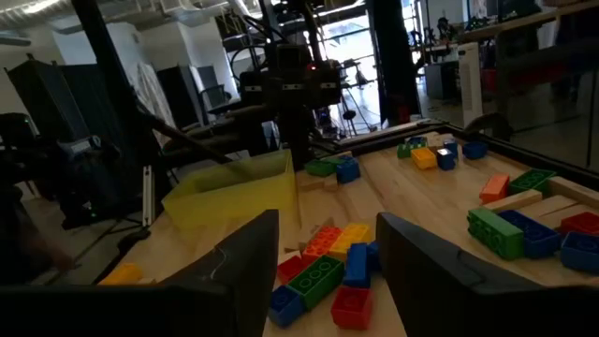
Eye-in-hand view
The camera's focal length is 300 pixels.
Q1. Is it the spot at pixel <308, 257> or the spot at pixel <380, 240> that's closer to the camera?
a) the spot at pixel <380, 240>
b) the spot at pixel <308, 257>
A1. a

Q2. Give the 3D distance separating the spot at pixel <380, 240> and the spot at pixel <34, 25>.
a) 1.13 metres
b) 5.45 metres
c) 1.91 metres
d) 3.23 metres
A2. b

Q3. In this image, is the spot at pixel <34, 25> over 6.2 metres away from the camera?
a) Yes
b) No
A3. b

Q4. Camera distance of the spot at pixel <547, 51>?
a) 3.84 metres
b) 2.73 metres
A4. b

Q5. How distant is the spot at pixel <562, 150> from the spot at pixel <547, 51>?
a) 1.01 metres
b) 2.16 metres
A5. a

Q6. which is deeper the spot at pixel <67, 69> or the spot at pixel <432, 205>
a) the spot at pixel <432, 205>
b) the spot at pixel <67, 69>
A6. b

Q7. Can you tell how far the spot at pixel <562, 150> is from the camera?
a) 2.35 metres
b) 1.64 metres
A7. a

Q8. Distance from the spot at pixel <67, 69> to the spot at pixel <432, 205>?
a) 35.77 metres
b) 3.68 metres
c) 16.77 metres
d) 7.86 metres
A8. b

